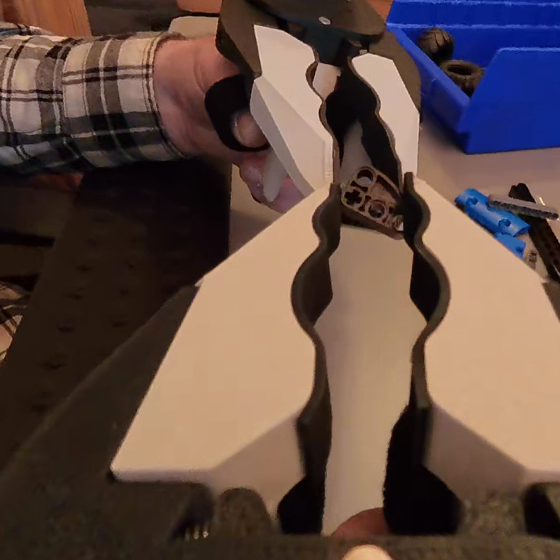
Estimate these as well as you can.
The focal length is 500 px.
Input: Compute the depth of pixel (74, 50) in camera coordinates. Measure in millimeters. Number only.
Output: 329
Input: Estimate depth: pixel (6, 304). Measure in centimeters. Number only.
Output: 41.4
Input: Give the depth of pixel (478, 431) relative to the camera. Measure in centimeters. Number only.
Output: 6.6
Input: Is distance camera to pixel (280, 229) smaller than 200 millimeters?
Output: Yes
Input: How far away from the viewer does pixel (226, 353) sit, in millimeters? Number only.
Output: 84
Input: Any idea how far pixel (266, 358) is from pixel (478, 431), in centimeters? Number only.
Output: 3.4
